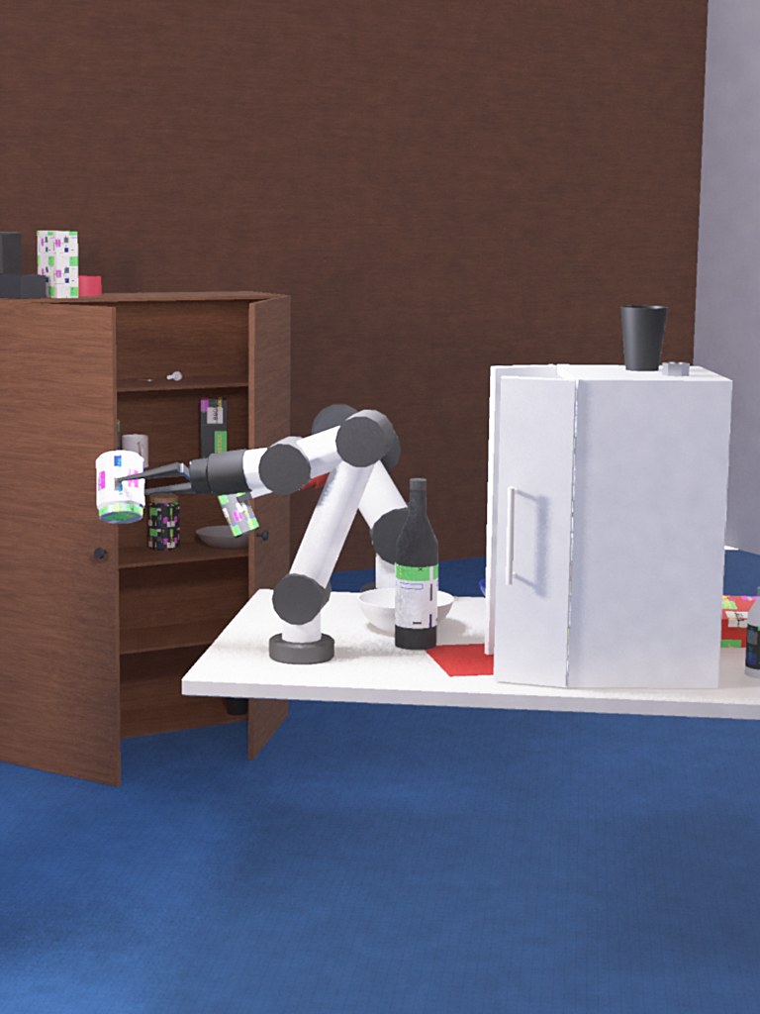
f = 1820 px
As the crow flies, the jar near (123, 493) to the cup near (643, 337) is 0.9 m.
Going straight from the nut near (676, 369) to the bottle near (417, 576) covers 0.6 m.
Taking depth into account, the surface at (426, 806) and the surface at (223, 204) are 3.0 m apart.
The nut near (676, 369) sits 3.0 m from the camera.
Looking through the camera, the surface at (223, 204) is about 6.6 m away.
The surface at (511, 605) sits 3.0 m from the camera.
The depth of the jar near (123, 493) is 3.1 m.
